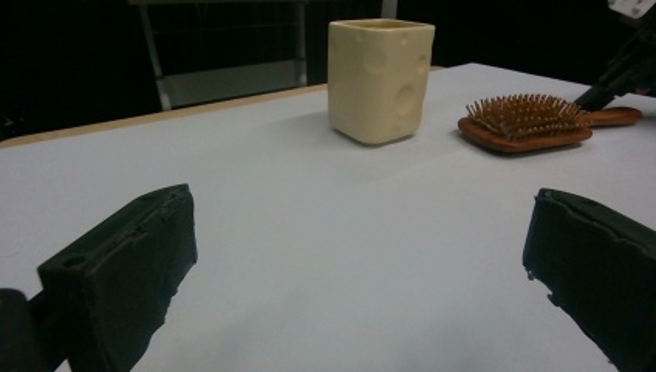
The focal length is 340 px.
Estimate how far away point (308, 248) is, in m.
0.215
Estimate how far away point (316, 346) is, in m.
0.157
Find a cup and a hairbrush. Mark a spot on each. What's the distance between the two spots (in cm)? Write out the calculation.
Cup: pixel (379, 48), depth: about 29.2 cm
Hairbrush: pixel (520, 123), depth: about 32.9 cm
Difference across the image: about 15.6 cm
Depth difference = 32.9 - 29.2 = 3.7 cm
Distance = sqrt(difference across the image^2 + depth difference^2) = sqrt(15.6^2 + 3.7^2) = 16.0 cm
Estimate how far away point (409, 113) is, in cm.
34.3
